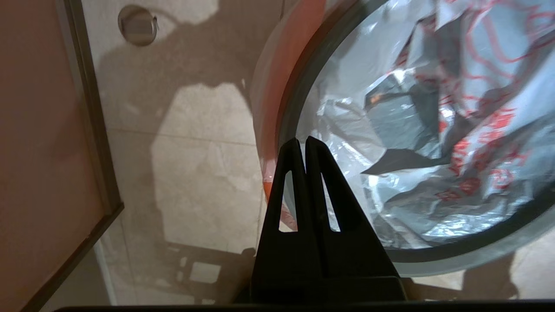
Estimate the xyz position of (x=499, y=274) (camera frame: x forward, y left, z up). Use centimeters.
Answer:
(64.6, -52.1, -27.1)

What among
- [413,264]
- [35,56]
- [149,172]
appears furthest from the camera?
[149,172]

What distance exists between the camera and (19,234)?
0.372 meters

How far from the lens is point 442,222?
263 millimetres

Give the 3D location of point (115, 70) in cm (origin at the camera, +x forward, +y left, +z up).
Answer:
(47.8, 27.3, 14.9)

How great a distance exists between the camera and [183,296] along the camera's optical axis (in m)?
0.738

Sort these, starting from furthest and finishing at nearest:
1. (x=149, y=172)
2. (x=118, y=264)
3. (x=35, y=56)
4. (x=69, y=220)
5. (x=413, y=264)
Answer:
(x=118, y=264) → (x=149, y=172) → (x=69, y=220) → (x=35, y=56) → (x=413, y=264)

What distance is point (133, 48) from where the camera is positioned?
1.510 feet

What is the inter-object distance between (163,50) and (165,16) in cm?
5.2

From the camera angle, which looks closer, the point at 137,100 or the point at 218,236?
the point at 137,100

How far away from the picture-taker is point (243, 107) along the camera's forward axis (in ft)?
1.630

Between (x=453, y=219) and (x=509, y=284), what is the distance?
0.608 meters

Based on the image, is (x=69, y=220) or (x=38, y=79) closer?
(x=38, y=79)

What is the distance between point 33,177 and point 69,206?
95 mm

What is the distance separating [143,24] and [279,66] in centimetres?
36.7

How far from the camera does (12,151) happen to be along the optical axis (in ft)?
1.146

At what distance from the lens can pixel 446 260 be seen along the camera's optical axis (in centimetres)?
24.2

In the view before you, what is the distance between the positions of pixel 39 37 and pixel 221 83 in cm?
24.5

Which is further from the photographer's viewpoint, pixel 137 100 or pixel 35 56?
pixel 137 100

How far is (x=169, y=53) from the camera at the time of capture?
0.462m

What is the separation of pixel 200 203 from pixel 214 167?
0.095 meters

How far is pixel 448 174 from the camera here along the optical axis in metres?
0.270

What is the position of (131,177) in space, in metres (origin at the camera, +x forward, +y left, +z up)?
(0.574, 0.295, -0.039)
